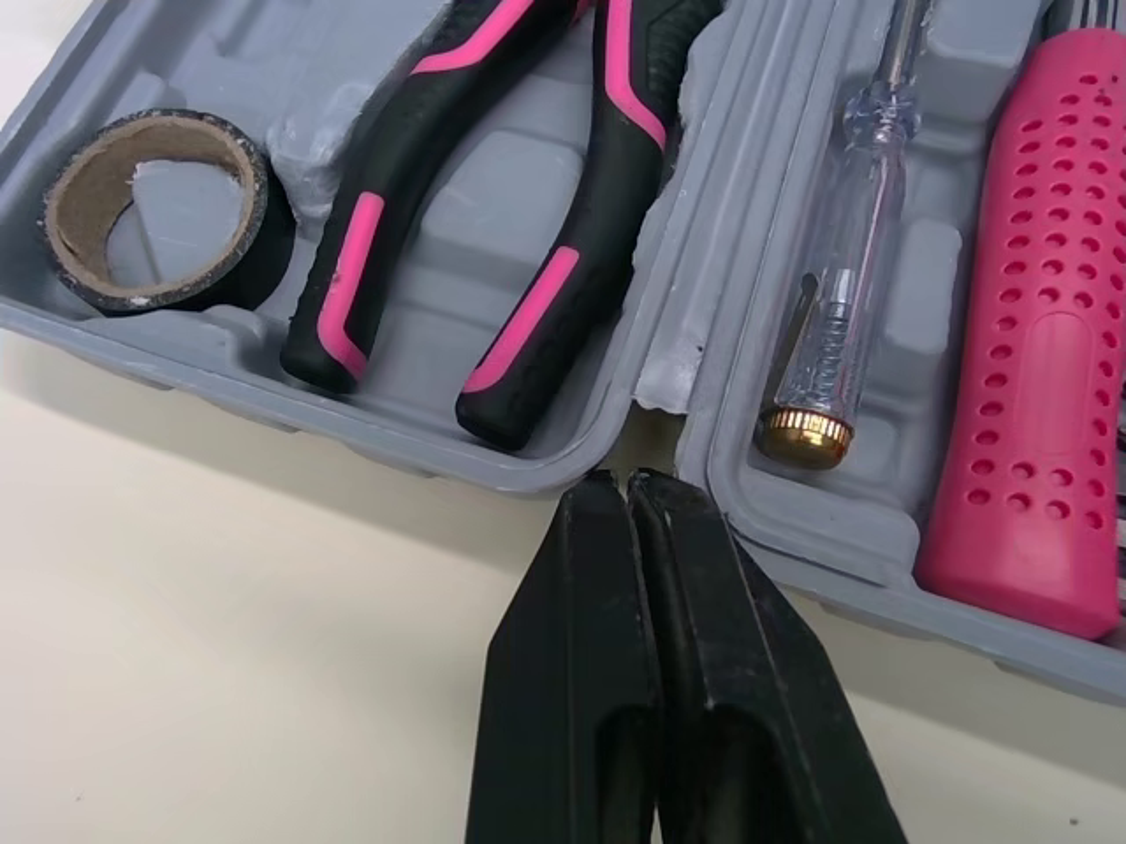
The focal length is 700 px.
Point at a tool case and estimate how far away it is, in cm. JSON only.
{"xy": [287, 69], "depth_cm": 14.0}
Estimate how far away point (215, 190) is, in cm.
12.8
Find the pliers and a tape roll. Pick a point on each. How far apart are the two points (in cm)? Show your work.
Pliers: pixel (486, 43), depth ≈ 12.4 cm
Tape roll: pixel (92, 192), depth ≈ 12.4 cm
Gap across the image ≈ 7.6 cm
Depth gap = 12.4 − 12.4 = 0.0 cm
Distance = √(gap across the image² + depth gap²) = √(7.6² + 0.0²) = 7.6 cm
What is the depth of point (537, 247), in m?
0.123
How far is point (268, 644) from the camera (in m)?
0.118
